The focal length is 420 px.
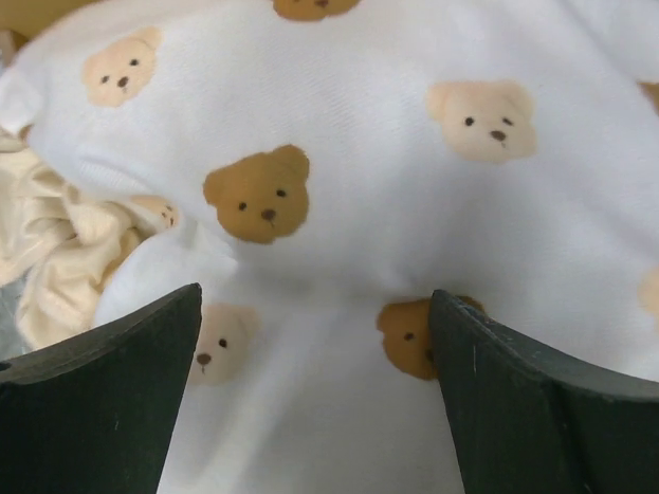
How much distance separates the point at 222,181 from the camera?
0.138 meters

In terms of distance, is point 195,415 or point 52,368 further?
point 195,415

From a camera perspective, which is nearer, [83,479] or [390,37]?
[83,479]

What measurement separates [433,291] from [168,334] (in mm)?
87

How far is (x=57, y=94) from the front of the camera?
0.148 m

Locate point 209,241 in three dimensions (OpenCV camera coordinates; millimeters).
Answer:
(-43, -2, 148)

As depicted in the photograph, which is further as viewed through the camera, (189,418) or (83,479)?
(189,418)

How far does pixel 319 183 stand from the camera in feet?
0.453

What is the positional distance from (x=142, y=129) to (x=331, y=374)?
0.345 ft

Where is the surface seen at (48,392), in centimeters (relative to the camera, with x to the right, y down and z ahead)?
(-4.8, 2.5, 7.0)

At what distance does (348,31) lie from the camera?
0.475 ft

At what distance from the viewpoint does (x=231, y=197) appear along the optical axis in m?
0.137

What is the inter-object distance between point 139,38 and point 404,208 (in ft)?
0.367

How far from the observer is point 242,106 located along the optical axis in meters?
0.141

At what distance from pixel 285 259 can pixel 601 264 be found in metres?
0.103

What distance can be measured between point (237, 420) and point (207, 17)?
0.463 feet

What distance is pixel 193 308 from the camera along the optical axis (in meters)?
0.139

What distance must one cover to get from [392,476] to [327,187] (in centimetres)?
9.7

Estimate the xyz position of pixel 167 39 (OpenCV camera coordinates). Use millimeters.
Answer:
(-57, -73, 145)

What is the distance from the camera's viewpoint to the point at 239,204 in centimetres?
13.6

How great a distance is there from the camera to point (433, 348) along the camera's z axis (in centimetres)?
14.2
